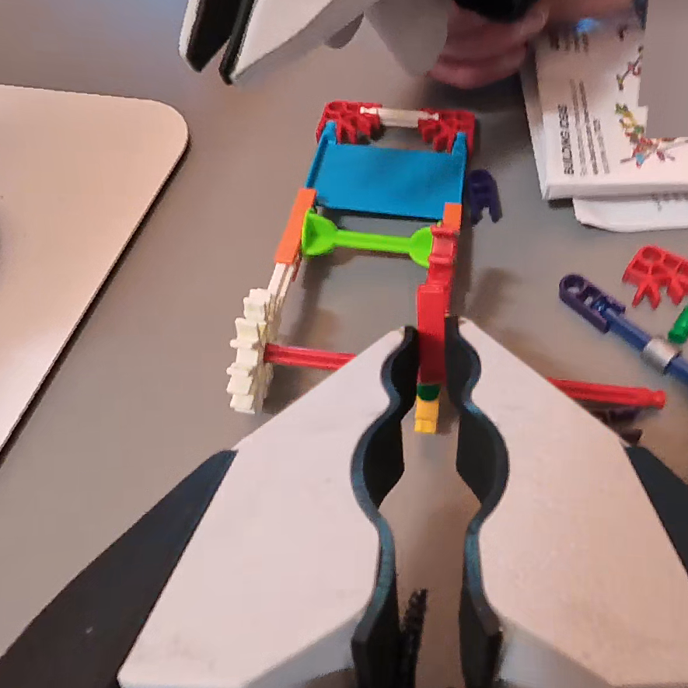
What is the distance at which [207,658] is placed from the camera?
0.216 feet

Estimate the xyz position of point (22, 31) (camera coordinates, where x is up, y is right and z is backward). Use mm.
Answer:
(158, -161, -365)

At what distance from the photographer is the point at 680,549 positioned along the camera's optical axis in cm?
7.1

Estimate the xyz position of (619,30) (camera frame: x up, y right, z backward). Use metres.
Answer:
(0.132, 0.119, -0.264)

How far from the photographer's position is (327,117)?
10.76 inches

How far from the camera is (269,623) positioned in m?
0.07

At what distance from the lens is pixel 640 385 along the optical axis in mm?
188

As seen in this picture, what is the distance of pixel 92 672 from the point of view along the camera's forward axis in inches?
2.61

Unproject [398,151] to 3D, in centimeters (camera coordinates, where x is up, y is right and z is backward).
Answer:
(7.6, 2.4, -25.7)

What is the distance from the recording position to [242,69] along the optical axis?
0.16 metres

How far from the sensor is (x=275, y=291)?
209 mm

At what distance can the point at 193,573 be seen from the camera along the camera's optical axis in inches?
3.01
